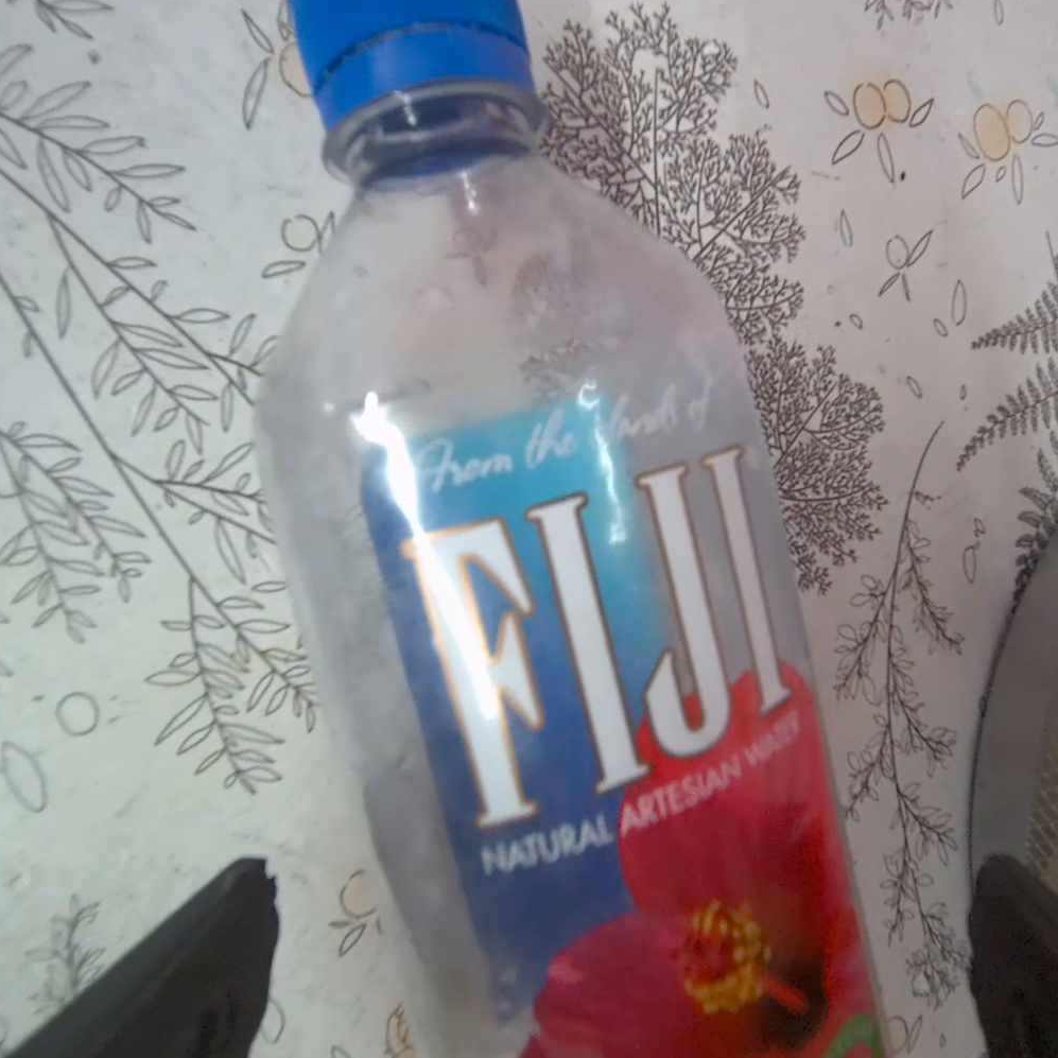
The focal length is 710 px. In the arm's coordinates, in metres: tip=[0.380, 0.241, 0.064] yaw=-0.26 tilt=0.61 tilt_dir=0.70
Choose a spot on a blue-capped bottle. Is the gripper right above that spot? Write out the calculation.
Blue-capped bottle: at (523, 484)
Spot straight below the gripper: (625, 909)
Gap right in the image ≈ -0.019 m
Gap up in the image ≈ 0.051 m
Image right, in the arm's axes = (cos(yaw), sin(yaw)) = (cos(-0.26), sin(-0.26)) = (0.966, -0.257)
Image up, in the arm's axes = (-sin(yaw), cos(yaw)) = (0.257, 0.966)
Move = gap right · image right + gap up · image up = -0.019 · (0.966, -0.257) + 0.051 · (0.257, 0.966) = (-0.005, 0.054) m
Target = tip + move = (0.380, 0.241) + (-0.005, 0.054) = (0.375, 0.295) m
Length of the move = √((-0.005)² + 0.054²) = 0.054 m
Lined up (within 0.02 m)? 0.054 ≥ 0.02, so no
